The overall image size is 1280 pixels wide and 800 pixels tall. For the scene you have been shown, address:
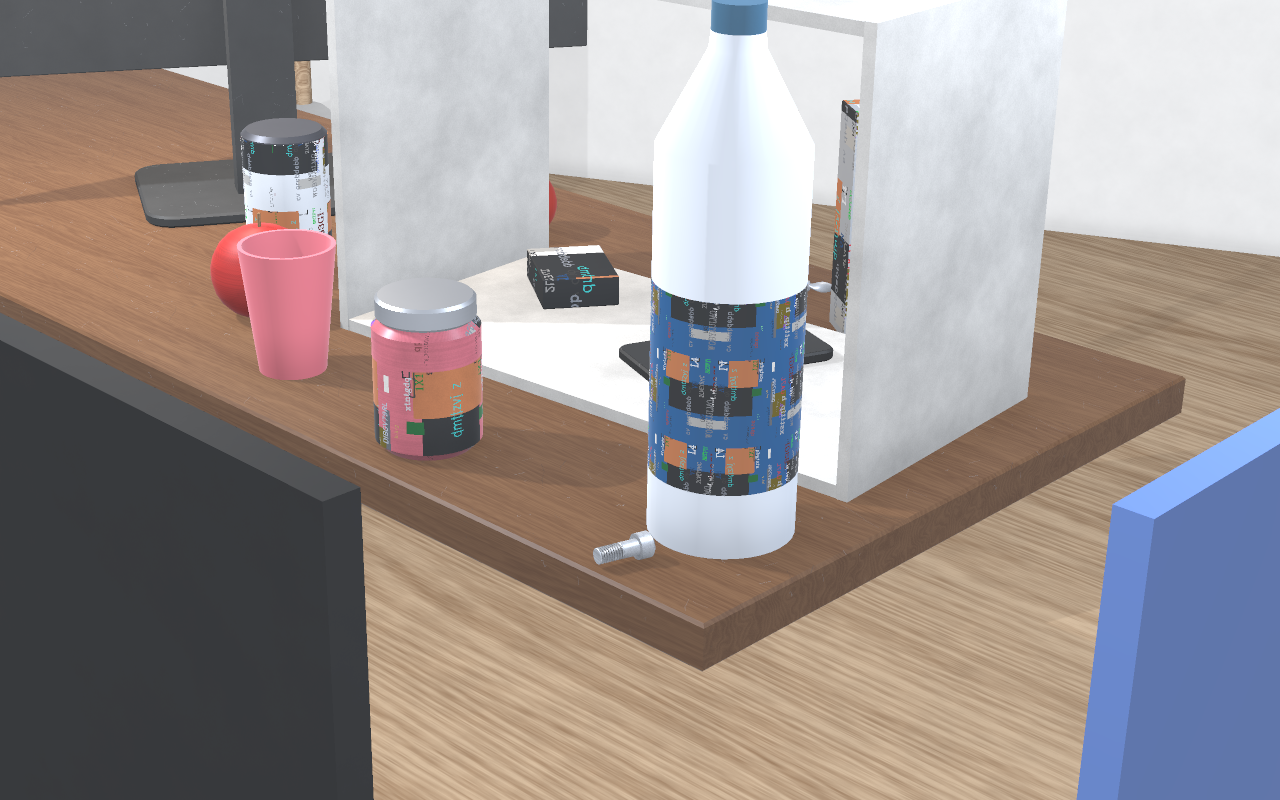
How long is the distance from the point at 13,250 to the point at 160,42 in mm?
225

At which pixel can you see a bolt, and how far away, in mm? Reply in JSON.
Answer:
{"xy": [627, 549], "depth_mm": 1108}

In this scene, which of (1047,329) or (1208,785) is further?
(1047,329)

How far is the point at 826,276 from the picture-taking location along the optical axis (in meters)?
1.580

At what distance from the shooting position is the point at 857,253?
3.719ft

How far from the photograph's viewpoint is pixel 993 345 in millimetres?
1291

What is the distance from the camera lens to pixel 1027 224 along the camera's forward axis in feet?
4.213

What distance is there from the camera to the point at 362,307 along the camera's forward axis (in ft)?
4.773

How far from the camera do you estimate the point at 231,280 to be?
1431 millimetres

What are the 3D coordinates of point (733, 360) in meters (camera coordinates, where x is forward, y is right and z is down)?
(1.073, 0.051, -0.022)

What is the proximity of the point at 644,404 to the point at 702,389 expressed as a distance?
22.7 centimetres

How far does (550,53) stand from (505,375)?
9.192 feet

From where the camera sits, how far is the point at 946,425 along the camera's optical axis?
1.269 m

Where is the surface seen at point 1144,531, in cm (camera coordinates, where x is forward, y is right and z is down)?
(82.5, 21.2, 5.5)

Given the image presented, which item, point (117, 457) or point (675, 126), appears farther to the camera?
point (675, 126)

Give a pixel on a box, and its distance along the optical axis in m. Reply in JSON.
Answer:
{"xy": [572, 277], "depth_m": 1.470}

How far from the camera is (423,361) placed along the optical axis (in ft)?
3.957

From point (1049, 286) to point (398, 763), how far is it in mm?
1866

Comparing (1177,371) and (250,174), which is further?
(1177,371)
